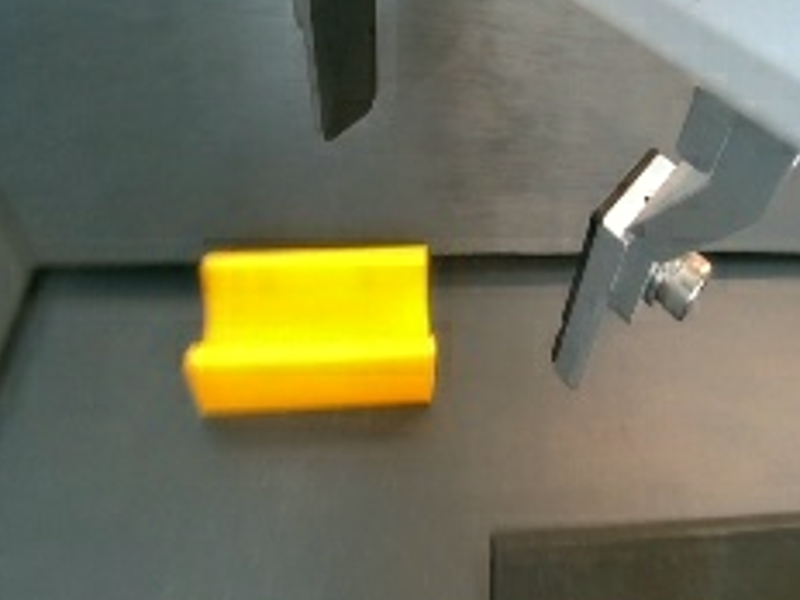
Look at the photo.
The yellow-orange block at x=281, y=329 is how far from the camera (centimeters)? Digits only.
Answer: 24
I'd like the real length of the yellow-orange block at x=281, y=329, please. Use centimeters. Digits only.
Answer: 10
